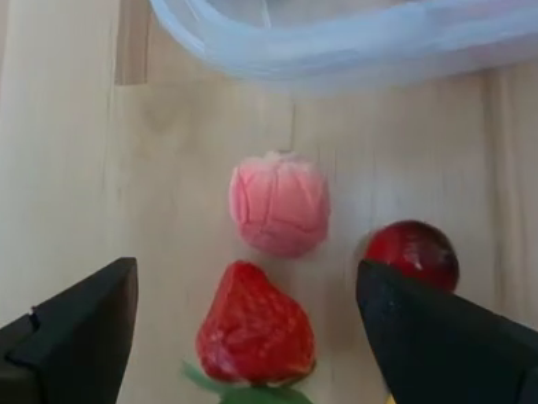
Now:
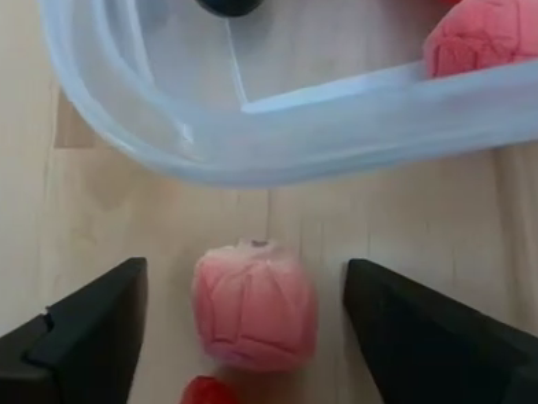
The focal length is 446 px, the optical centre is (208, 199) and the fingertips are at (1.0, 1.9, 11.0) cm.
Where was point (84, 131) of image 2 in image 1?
[139, 70]
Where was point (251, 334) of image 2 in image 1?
[277, 217]
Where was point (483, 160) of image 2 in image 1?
[473, 88]
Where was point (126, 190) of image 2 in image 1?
[175, 120]
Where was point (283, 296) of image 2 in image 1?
[302, 187]
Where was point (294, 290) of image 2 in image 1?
[311, 184]
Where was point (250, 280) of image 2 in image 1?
[276, 176]
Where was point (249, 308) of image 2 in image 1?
[275, 197]
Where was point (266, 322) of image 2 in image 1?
[289, 207]
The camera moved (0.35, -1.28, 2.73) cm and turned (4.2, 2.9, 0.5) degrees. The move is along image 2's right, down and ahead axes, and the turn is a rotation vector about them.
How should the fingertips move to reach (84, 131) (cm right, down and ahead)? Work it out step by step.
In image 1: (139, 70)
Lens distortion: small
Without the rotation = (139, 70) rotated by (-4.2, -2.9, -0.5) degrees = (116, 104)
Parallax in x = 116 - 84 = 32 px
Pixels from centre = 116 - 208 = -92 px
Depth = (focal length * move right - pixels from centre * move ahead) / parallax = (446 * 0.35 - (-92) * 2.73) / 32 = (156.1 - (-251.16)) / 32 = 407.26 / 32 = 12.7 cm
Right of the camera = (x - centre x) * depth / focal length = (84 - 208) * 12.7 / 446 = -3.5 cm
Down from the camera = (y - centre y) * depth / focal length = (131 - 199) * 12.7 / 446 = -1.9 cm
From the fingertips = (right, down, depth) - fingertips = (-3.5, -1.9, 12.7) - (1.0, 1.9, 11.0) = (-4.5, -3.8, 1.7) cm
Would closing now pinch that exact spot? no
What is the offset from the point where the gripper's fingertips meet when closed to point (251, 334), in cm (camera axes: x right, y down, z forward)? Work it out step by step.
In image 1: (277, 217)
Lens distortion: small
Without the rotation = (277, 217) rotated by (-4.2, -2.9, -0.5) degrees = (255, 249)
Parallax in y = 249 - 334 = -85 px
Pixels from centre = 249 - 199 = 50 px
Depth = (focal length * move down - pixels from centre * move ahead) / parallax = (446 * (-1.28) - 50 * 2.73) / (-85) = (-570.88 - 136.5) / (-85) = -707.38 / (-85) = 8.3 cm
Right of the camera = (x - centre x) * depth / focal length = (251 - 208) * 8.3 / 446 = 0.8 cm
Down from the camera = (y - centre y) * depth / focal length = (334 - 199) * 8.3 / 446 = 2.5 cm
From the fingertips = (right, down, depth) - fingertips = (0.8, 2.5, 8.3) - (1.0, 1.9, 11.0) = (-0.2, 0.6, -2.7) cm
Would closing now pinch that exact spot? maybe
